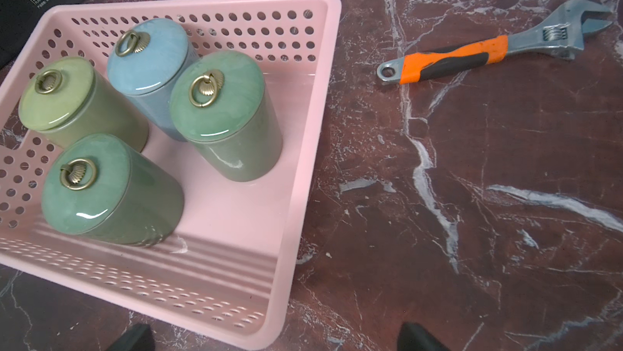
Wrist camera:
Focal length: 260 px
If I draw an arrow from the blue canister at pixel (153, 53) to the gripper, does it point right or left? Right.
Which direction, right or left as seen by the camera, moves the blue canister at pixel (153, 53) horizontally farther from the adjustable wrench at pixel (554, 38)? Left.
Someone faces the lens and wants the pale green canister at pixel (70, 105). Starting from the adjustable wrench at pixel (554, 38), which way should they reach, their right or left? Right.
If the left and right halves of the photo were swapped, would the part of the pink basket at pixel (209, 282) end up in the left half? No.
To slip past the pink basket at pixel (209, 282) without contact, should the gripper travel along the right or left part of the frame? Right.
